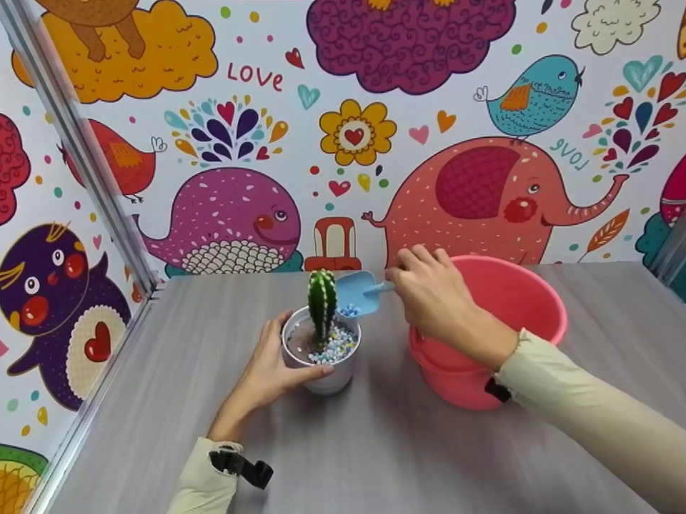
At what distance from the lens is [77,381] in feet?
2.245

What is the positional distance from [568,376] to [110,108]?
81.7 cm

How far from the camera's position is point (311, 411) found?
24.95 inches

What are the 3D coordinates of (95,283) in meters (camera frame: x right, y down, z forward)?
(-0.521, 0.056, 0.744)

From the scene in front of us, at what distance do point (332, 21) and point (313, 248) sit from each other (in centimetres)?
45.5

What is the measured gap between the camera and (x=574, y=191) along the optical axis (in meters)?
0.786

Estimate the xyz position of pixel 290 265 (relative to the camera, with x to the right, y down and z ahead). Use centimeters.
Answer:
(-12.9, 2.2, 90.0)

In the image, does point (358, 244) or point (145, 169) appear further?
point (358, 244)

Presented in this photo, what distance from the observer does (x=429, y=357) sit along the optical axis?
1.957 feet

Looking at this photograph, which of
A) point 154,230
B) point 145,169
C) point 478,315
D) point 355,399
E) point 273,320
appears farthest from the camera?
point 154,230

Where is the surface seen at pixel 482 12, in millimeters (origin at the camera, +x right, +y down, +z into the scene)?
(214, -376, 586)

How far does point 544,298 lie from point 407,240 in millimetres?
321

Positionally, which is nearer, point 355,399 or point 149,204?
point 355,399

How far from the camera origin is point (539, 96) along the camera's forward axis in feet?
2.189

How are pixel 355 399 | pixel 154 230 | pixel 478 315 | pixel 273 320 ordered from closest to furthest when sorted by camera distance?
pixel 478 315 < pixel 273 320 < pixel 355 399 < pixel 154 230

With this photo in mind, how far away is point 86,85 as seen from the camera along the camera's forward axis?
24.74 inches

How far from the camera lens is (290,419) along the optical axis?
61.9 centimetres

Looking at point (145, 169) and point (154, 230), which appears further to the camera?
point (154, 230)

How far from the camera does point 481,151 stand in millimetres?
726

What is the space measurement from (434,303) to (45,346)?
651mm

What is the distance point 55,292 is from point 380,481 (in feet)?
2.061

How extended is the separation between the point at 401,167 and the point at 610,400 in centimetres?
50.2

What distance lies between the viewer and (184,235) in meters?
0.840
